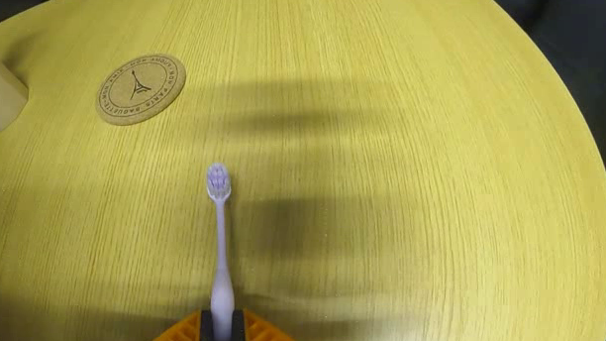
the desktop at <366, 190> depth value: 20.9 centimeters
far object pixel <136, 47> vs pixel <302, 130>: Pixel <136, 47>
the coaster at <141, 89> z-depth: 25.2 centimeters
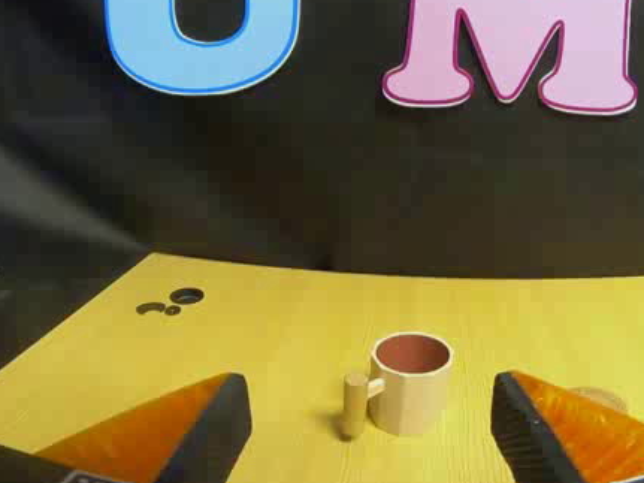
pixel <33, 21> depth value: 57.0 centimeters
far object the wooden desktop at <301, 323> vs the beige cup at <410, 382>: The wooden desktop
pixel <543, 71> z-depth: 52.5 centimeters
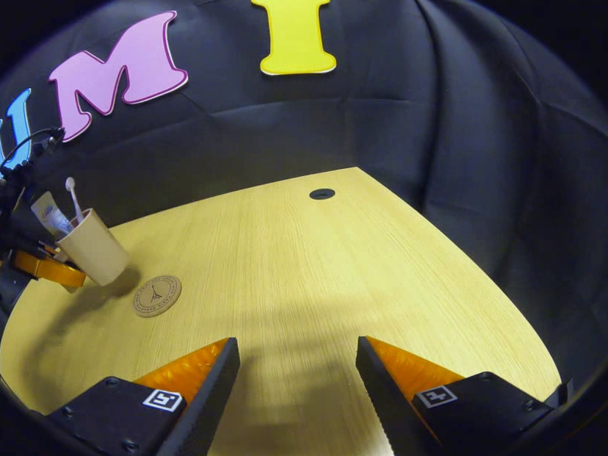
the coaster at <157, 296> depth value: 28.1 centimeters
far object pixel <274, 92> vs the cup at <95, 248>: Pixel <274, 92>
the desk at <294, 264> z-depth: 31.1 centimeters
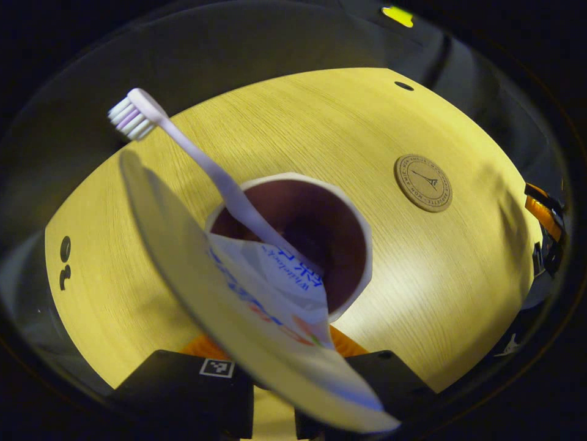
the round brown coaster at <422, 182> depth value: 20.8 centimeters
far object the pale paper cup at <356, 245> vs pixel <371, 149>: Pixel <371, 149>
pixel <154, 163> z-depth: 21.1 centimeters
